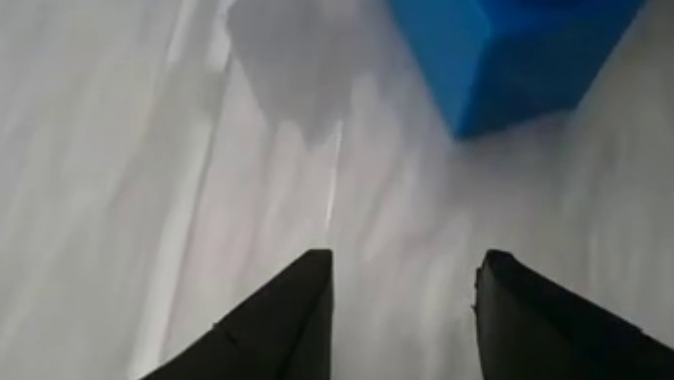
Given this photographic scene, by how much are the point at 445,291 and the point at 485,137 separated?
3.8 cm

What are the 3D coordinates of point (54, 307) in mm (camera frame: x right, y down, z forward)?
(-58, 24, 130)

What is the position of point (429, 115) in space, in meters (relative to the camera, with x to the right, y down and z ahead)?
(0.022, -0.017, 0.149)

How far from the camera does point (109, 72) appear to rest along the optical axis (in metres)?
0.154

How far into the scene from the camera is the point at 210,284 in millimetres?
133

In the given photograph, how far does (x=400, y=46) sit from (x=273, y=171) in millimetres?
45

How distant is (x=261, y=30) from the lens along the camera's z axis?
159 mm

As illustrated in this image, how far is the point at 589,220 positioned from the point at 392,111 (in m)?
0.050

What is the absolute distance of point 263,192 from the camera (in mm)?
141

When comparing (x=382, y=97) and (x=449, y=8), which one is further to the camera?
(x=382, y=97)

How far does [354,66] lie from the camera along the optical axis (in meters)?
0.155

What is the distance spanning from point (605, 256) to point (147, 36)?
0.388 ft

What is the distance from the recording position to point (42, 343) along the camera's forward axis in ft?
0.417

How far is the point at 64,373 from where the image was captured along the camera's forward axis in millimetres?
125

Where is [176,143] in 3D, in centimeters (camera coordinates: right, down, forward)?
(-3.7, -1.1, 14.6)

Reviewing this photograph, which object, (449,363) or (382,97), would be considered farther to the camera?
(382,97)

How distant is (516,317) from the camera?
81 mm

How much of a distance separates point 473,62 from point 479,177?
0.099 ft

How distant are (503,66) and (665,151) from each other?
0.166 feet

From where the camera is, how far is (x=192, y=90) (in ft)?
0.498
